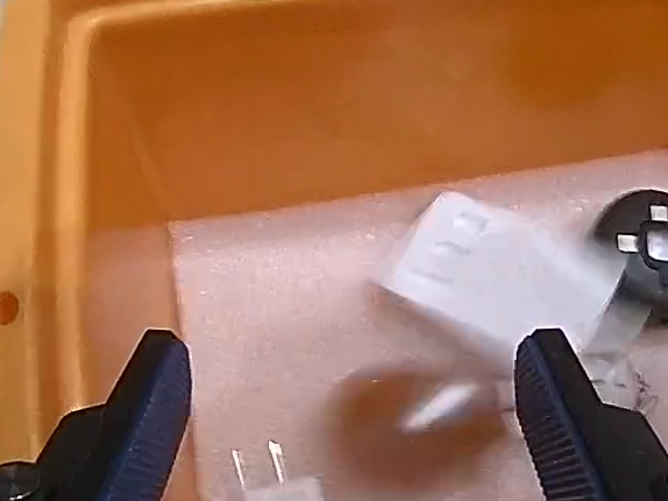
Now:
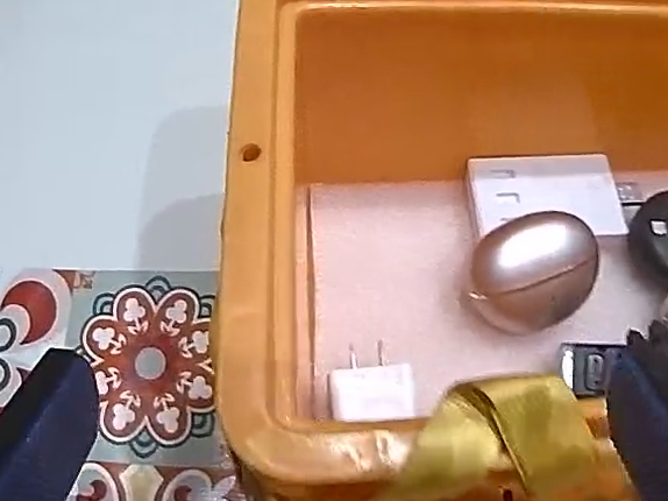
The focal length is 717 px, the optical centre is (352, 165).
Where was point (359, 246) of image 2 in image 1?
[242, 301]
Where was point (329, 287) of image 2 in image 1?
[210, 362]
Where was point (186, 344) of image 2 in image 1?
hidden
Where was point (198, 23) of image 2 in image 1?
hidden
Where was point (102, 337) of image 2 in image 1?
out of view
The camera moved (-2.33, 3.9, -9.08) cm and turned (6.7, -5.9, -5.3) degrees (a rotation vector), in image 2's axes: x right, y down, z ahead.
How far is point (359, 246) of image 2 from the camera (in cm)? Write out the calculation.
In image 1: (242, 301)
Lens distortion: small
Corrected for the turn = (242, 301) rotated by (-6.7, 5.9, 5.3) degrees = (298, 380)
Parallax in y = 380 − 246 = 134 px
Pixels from centre = 380 − 165 = 215 px
Depth = (focal length × move down − pixels from centre × move ahead) / parallax = (717 × 3.9 − 215 × (-9.08)) / 134 = (2796.3 − (-1952.2)) / 134 = 4748.5 / 134 = 35.4 cm
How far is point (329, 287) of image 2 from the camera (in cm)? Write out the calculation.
In image 1: (210, 362)
Lens distortion: too large to triangulate
Depth ≈ 33.6 cm
